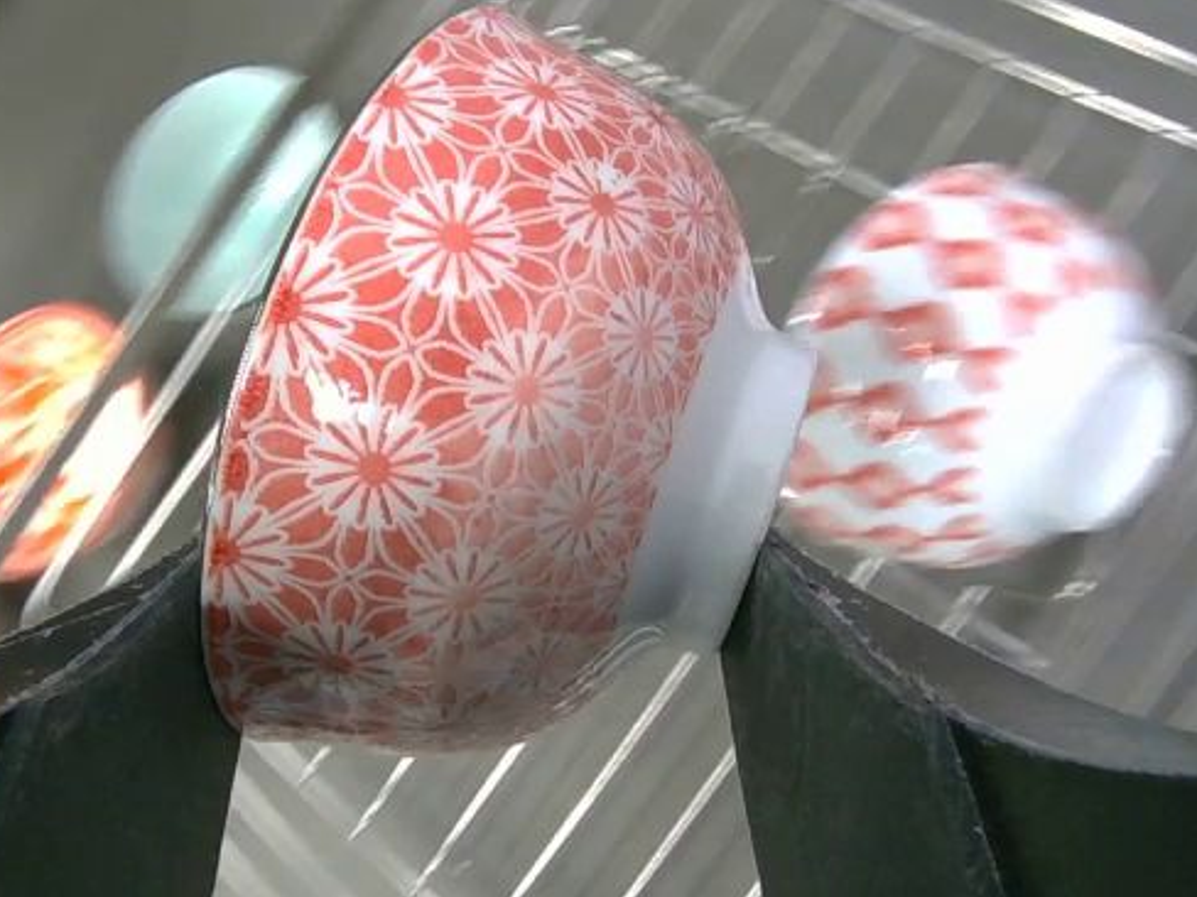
[request] To reach the red-and-white flower-pattern bowl at pixel <511, 346> in this image, which way should the dish rack at pixel <854, 11> go vertically?
[reply] down
[request] Up or down: where is the dish rack at pixel <854, 11> in the image relative to the red-patterned bowl at pixel <6, 400>?
[reply] up
[request] With respect to the red-patterned bowl at pixel <6, 400>, is the dish rack at pixel <854, 11> on the right or the left as seen in the photo?
[reply] right
[request] Does the red-and-white flower-pattern bowl at pixel <511, 346> stay within the width that fits between gripper fingers opened to 4 cm? (yes/no)
[reply] no
